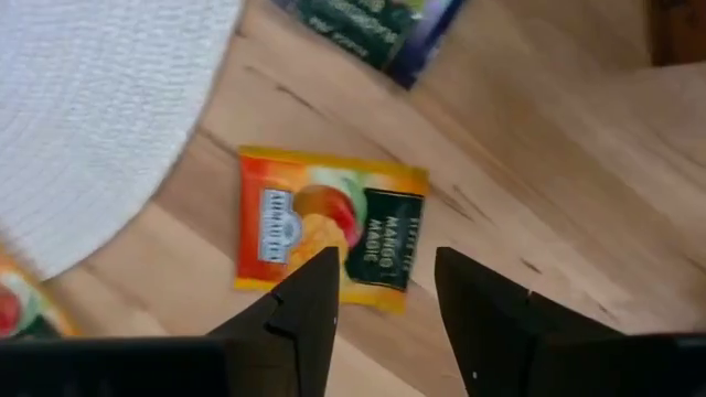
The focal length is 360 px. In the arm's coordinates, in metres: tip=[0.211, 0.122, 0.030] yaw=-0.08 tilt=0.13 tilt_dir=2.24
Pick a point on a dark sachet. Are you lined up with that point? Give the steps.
Dark sachet: pixel (375, 31)
Where the gripper would land: (393, 219)
Gap right in the picture ≈ -0.009 m
Gap up in the picture ≈ 0.071 m
Picture right, in the arm's axes = (cos(yaw), sin(yaw)) = (cos(-0.08), sin(-0.08)) = (0.997, -0.080)
Picture up, in the arm's axes = (-sin(yaw), cos(yaw)) = (0.080, 0.997)
Move = gap right × picture right + gap up × picture up = -0.009 × (0.997, -0.080) + 0.071 × (0.080, 0.997) = (-0.003, 0.072) m
Target = tip + move = (0.211, 0.122) + (-0.003, 0.072) = (0.208, 0.194) m
Distance to move = √((-0.003)² + 0.072²) = 0.072 m
Lined up (within 0.02 m)? 0.072 ≥ 0.02, so no
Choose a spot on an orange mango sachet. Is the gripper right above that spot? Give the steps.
Orange mango sachet: pixel (329, 229)
Where the gripper would land: (393, 219)
Gap right in the picture ≈ -0.027 m
Gap up in the picture ≈ -0.005 m
Picture right, in the arm's axes = (cos(yaw), sin(yaw)) = (cos(-0.08), sin(-0.08)) = (0.997, -0.080)
Picture up, in the arm's axes = (-sin(yaw), cos(yaw)) = (0.080, 0.997)
Move = gap right × picture right + gap up × picture up = -0.027 × (0.997, -0.080) + (-0.005) × (0.080, 0.997) = (-0.027, -0.003) m
Target = tip + move = (0.211, 0.122) + (-0.027, -0.003) = (0.184, 0.119) m
Distance to move = √((-0.027)² + (-0.003)²) = 0.027 m
Lined up (within 0.02 m)? 0.027 ≥ 0.02, so no
